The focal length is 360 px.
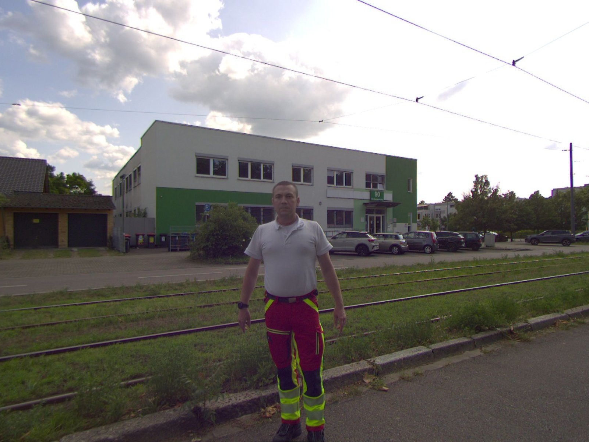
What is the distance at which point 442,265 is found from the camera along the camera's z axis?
44.5ft

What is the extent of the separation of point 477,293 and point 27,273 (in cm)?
1434

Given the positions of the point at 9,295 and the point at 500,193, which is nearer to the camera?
the point at 9,295

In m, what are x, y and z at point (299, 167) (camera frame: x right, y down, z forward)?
(0.45, -4.87, 34.28)

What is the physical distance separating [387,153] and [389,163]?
3.76 ft

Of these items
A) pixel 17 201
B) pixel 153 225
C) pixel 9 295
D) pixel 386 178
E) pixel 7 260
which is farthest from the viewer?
pixel 386 178

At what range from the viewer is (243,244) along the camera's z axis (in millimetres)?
2453

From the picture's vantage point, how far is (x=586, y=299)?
676 centimetres

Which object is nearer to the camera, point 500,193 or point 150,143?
point 150,143

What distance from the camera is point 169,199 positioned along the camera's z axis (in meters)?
27.7

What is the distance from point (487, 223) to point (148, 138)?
3822 centimetres

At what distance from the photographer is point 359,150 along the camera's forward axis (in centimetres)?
3823

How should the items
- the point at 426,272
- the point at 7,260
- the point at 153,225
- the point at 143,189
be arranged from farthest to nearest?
the point at 143,189 > the point at 153,225 > the point at 7,260 > the point at 426,272

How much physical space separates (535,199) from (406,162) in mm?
23863

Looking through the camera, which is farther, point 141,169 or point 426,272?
point 141,169

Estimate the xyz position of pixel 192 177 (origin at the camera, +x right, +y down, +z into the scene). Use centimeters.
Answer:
(-807, -331, 2870)

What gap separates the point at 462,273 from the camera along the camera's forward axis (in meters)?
11.0

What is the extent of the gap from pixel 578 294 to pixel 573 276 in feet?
13.0

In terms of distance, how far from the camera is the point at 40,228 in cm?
2366

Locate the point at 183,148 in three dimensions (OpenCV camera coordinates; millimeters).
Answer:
(-8706, -5400, 28338)

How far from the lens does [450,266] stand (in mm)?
12877

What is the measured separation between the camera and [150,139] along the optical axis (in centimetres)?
2802

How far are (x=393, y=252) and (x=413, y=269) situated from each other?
40.0 feet
